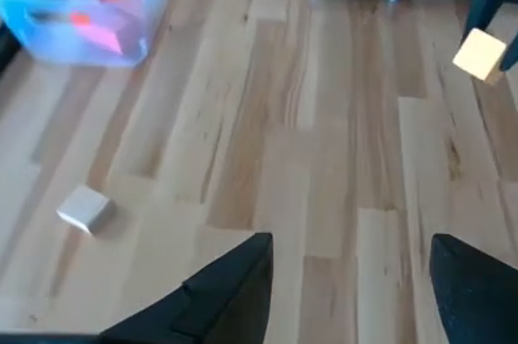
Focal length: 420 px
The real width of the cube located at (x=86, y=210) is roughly 36 millimeters.
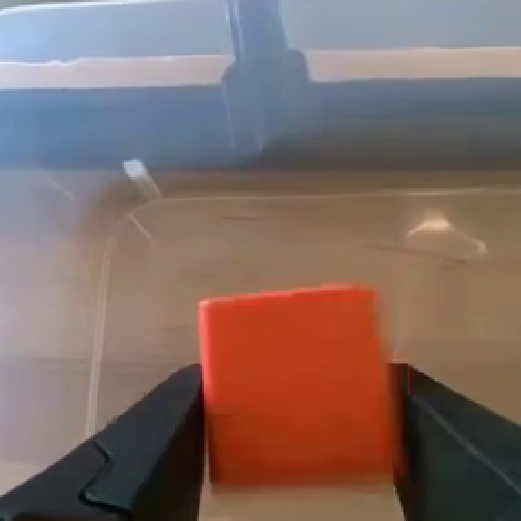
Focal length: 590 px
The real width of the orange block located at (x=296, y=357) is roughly 29 millimeters.
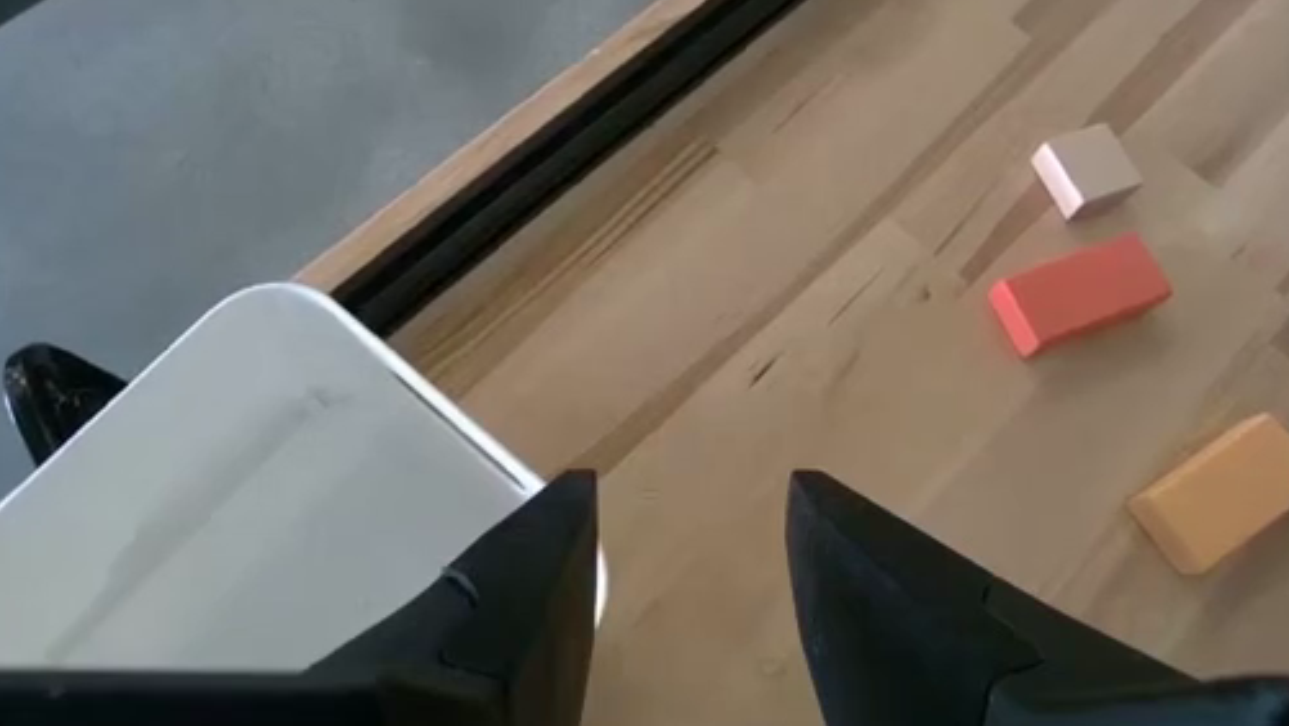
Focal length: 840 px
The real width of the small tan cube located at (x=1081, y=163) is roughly 34 millimeters.
